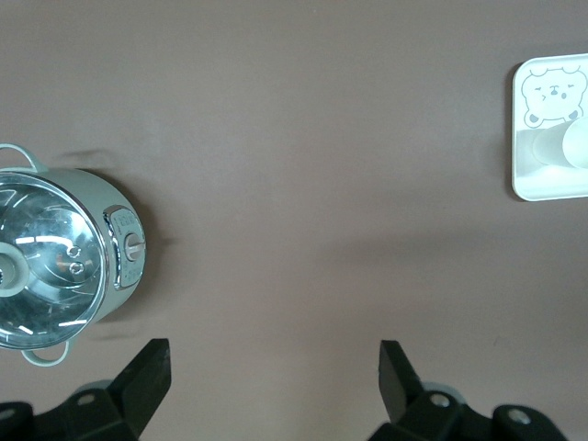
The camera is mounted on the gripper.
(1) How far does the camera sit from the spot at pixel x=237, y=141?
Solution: Approximately 0.572 m.
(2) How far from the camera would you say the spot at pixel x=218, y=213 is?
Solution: 0.588 m.
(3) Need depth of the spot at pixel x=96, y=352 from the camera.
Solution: Its depth is about 0.624 m.
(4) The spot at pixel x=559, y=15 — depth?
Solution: About 0.545 m from the camera.
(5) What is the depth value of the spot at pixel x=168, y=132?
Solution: That's 0.570 m.
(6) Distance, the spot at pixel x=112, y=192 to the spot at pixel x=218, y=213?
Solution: Straight line: 0.162 m.
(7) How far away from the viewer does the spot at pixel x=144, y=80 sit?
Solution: Somewhere near 0.559 m.
